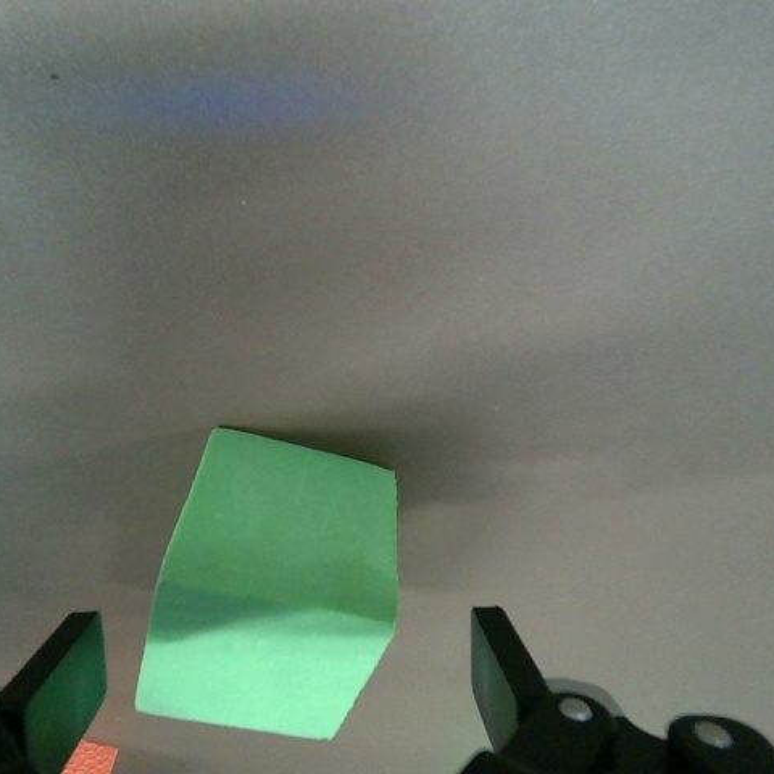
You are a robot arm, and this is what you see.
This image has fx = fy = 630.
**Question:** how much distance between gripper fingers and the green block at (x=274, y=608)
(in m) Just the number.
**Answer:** 0.027

